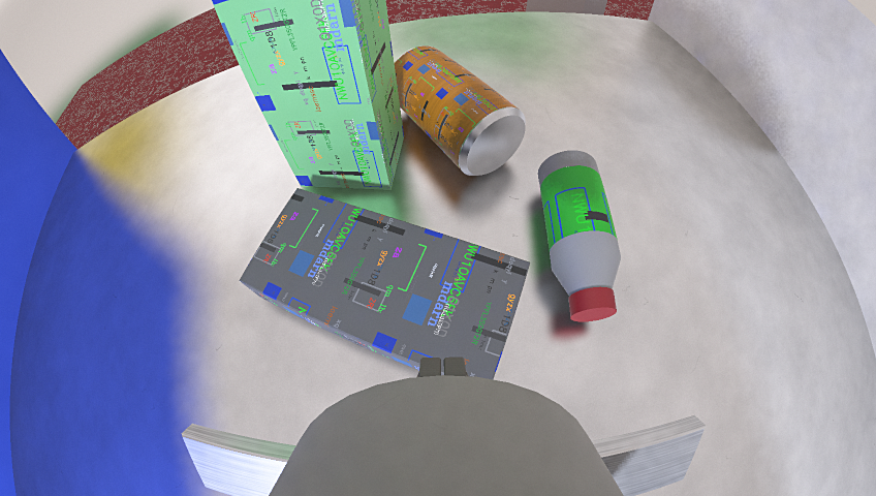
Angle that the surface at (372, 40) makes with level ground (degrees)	90°
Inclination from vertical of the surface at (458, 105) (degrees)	59°
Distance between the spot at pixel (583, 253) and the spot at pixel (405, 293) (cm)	10.9 cm
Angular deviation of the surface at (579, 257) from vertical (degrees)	47°
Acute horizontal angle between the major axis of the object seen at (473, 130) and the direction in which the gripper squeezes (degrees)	57°
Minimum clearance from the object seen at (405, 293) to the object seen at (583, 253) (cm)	1.7 cm
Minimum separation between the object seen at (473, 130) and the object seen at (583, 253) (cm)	3.0 cm
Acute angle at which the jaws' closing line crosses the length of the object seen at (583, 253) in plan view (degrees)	87°
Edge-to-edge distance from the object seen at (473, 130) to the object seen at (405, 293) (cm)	6.2 cm
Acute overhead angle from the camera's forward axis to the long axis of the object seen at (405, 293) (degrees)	66°
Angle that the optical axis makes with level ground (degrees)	62°
